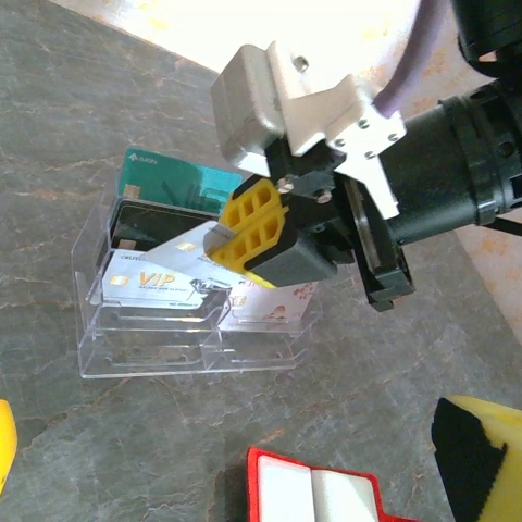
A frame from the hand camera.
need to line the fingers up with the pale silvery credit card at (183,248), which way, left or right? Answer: Should be left.
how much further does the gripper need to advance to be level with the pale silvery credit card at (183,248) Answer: About 0.180m.
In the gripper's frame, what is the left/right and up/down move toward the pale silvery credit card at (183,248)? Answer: You'd move 0.025m to the left and 0.039m down.
